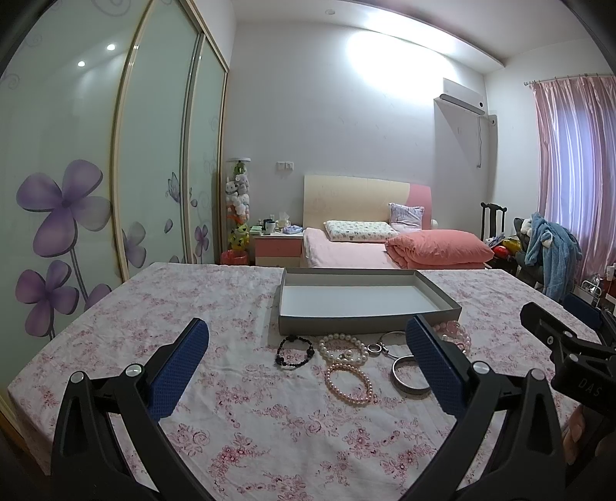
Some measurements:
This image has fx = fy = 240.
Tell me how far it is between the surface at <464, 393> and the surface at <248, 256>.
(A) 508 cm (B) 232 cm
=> B
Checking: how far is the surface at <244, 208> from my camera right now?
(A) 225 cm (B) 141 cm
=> A
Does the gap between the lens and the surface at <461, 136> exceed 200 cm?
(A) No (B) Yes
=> B
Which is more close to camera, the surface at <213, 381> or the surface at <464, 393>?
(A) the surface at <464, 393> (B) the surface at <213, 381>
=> A
